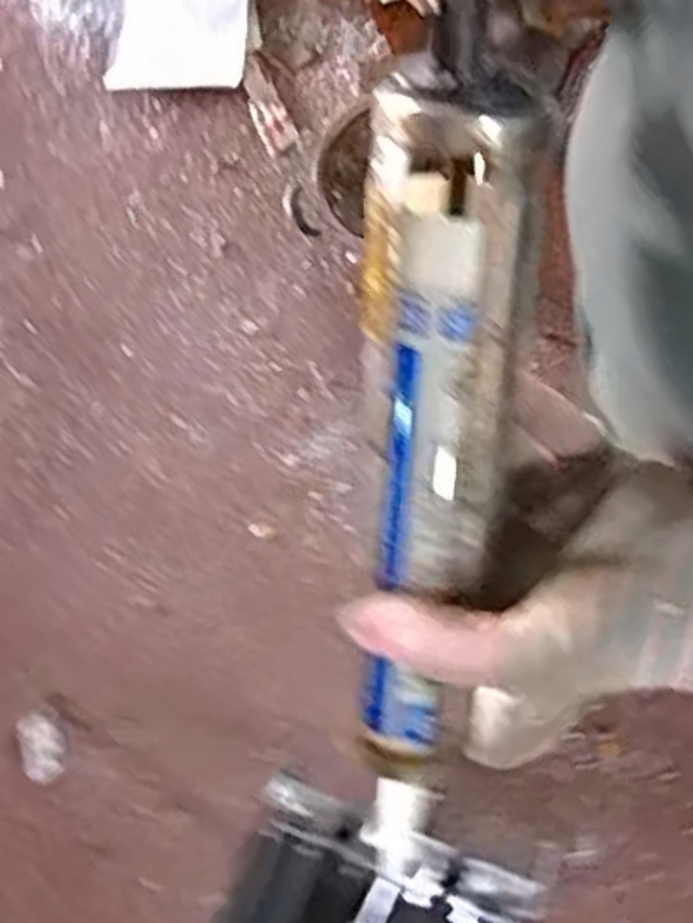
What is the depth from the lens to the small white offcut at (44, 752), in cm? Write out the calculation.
Edges: (35, 709), (49, 785)
Physical size across the line of sight ≈ 10.3 cm
Size in the image = sqrt((49 - 35)^2 + (785 - 709)^2) = 77 px
Focal length ≈ 1070 px
Distance from the camera = focal length * physical size / size in the image = 1070 * 10.3 / 77 = 143.1 cm
